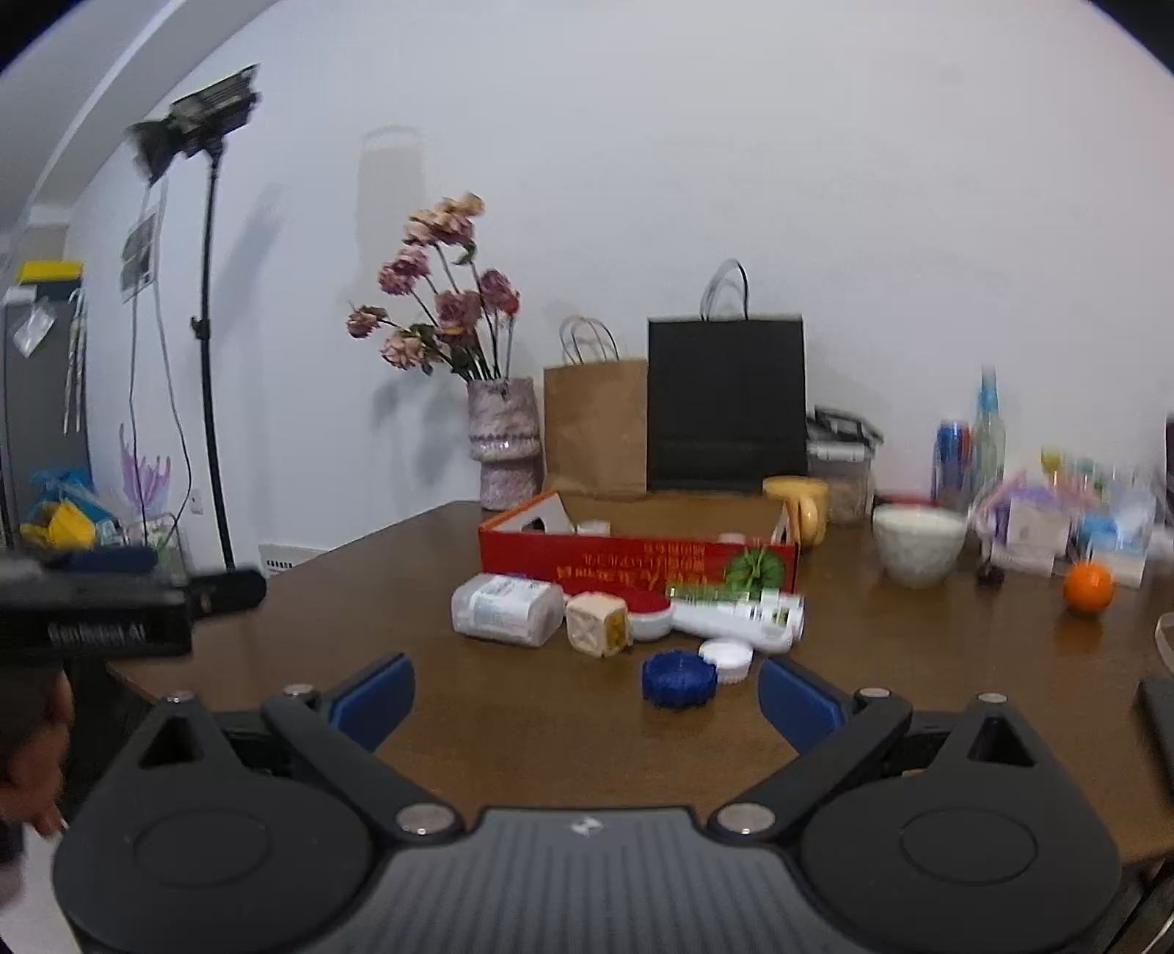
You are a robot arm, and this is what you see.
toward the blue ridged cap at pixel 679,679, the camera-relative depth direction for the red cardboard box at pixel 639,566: closer
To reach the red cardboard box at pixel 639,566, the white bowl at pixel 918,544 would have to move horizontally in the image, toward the left.
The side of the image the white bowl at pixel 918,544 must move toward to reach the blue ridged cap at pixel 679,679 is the left.
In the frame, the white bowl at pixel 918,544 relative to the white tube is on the right.
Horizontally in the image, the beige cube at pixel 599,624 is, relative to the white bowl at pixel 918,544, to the left.
